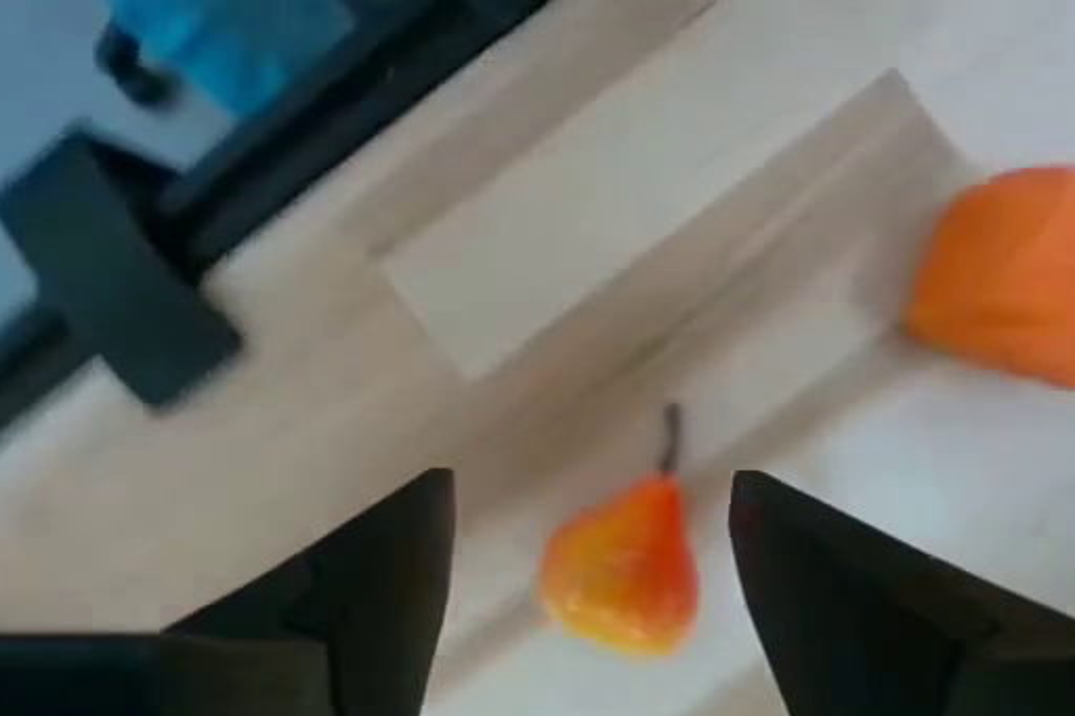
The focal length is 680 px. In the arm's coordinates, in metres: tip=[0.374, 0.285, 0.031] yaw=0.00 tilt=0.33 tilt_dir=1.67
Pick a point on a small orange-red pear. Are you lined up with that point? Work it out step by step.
Small orange-red pear: at (622, 561)
Spot straight below the gripper: (586, 466)
Gap right in the picture ~ 0.006 m
Gap up in the picture ~ -0.015 m
Picture right, in the arm's axes = (cos(yaw), sin(yaw)) = (cos(0.00), sin(0.00)) = (1.000, 0.000)
Picture up, in the arm's axes = (-sin(yaw), cos(yaw)) = (0.000, 1.000)
Move = gap right * picture right + gap up * picture up = 0.006 * (1.000, 0.000) + (-0.015) * (0.000, 1.000) = (0.006, -0.015) m
Target = tip + move = (0.374, 0.285) + (0.006, -0.015) = (0.380, 0.270) m
Length of the move = sqrt(0.006**2 + (-0.015)**2) = 0.016 m
Lined up (within 0.02 m)? 0.016 < 0.02, so yes
